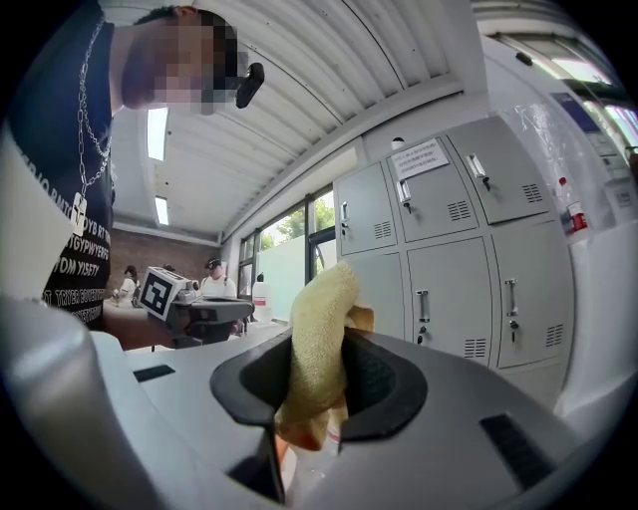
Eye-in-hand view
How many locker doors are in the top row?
There are three locker doors in the top row.

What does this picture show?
A gripper holds a yellow cloth in a room with grey metal lockers, while a person wearing a chain necklace and a dark top with white lettering stands at the left.

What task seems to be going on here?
Picking up or handling a yellow cloth

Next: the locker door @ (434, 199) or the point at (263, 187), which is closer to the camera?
locker door @ (434, 199)

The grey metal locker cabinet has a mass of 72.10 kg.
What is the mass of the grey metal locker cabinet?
The locker cabinet has a mass of 72.10 kg.

